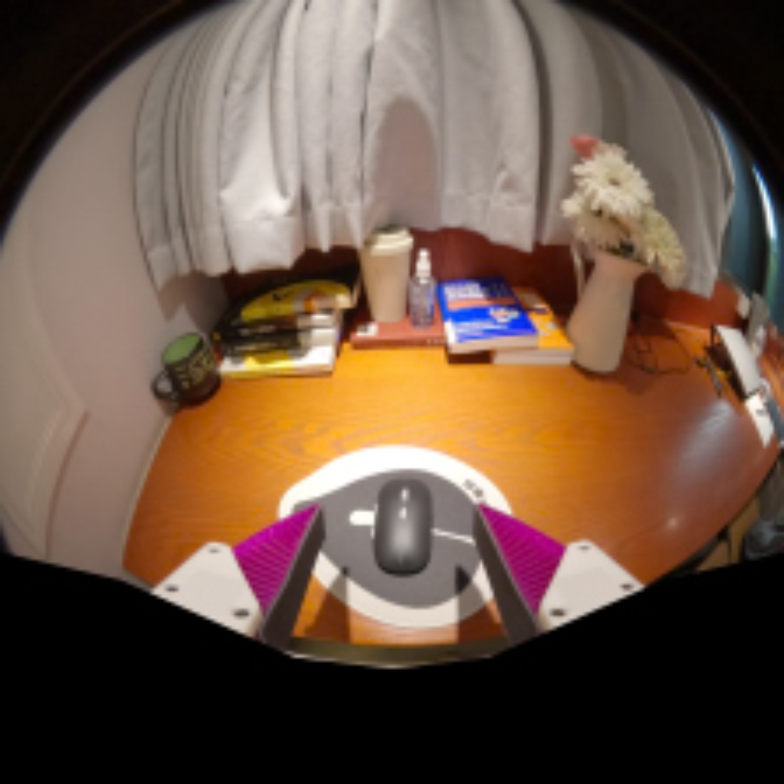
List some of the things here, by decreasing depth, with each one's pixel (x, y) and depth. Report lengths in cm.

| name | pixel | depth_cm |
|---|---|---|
| red book | [365, 334] | 52.4 |
| blue book | [481, 313] | 50.2 |
| yellow book | [288, 362] | 48.3 |
| clear spray bottle | [421, 285] | 46.7 |
| yellow book | [554, 344] | 46.2 |
| beige coffee cup | [386, 253] | 43.7 |
| white vase | [600, 320] | 41.3 |
| dark green mug | [190, 369] | 40.9 |
| white flower | [593, 229] | 30.3 |
| gray mouse pad | [456, 558] | 27.9 |
| black computer mouse | [404, 526] | 27.3 |

